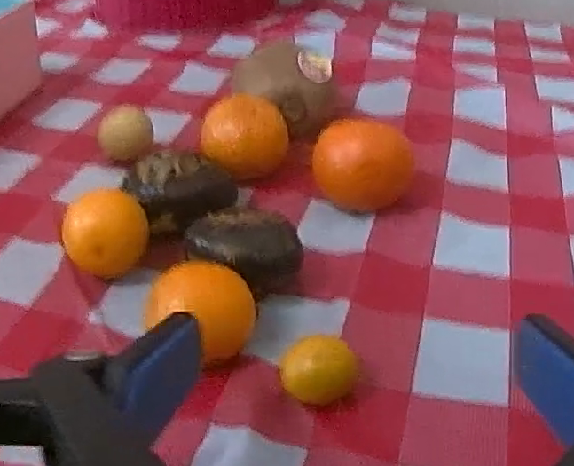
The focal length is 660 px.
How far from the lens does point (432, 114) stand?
0.341 metres

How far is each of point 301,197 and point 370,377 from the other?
104 millimetres

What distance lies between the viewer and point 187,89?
0.373 metres

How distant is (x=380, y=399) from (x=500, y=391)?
0.037 m

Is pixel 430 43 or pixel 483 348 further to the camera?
pixel 430 43

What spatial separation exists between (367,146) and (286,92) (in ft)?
0.217

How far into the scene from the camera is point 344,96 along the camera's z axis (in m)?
0.365

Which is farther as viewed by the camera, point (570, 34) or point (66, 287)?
point (570, 34)

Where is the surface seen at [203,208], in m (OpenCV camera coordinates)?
(-0.032, -0.009, 0.248)

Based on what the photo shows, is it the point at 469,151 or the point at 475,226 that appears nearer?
the point at 475,226

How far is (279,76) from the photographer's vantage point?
30.3 centimetres

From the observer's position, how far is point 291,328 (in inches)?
8.50

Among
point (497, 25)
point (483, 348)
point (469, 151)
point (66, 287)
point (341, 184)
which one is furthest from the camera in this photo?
point (497, 25)

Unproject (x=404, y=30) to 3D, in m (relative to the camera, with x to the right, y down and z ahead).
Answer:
(0.085, -0.148, 0.461)

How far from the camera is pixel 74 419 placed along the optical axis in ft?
0.264

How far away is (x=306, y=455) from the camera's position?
0.571ft

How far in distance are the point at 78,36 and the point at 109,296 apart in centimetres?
28.6

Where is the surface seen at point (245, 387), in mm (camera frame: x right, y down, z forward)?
(-13, 46, 195)

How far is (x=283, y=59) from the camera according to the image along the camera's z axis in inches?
12.16

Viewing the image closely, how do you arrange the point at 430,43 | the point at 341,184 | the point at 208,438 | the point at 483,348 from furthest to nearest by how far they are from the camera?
the point at 430,43 > the point at 341,184 > the point at 483,348 > the point at 208,438

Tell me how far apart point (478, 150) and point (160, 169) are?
0.514 ft

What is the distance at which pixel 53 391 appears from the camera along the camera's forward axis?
88 mm

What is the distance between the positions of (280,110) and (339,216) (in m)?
0.065
